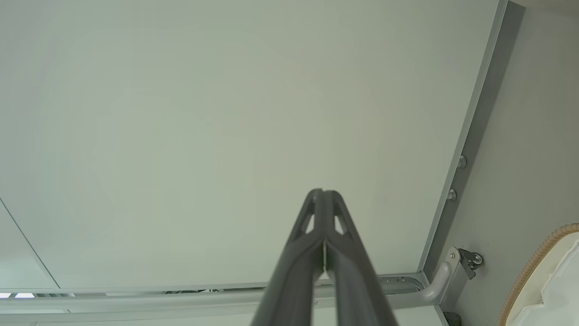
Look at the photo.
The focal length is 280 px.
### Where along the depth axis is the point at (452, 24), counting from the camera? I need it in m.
About 0.538 m.

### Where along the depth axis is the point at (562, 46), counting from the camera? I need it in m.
About 0.451 m.

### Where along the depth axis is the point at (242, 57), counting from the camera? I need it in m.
About 0.581 m.

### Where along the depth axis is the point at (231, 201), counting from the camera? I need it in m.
About 0.738 m.

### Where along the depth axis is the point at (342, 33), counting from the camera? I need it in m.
About 0.555 m.

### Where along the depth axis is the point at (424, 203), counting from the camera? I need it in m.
About 0.751 m.

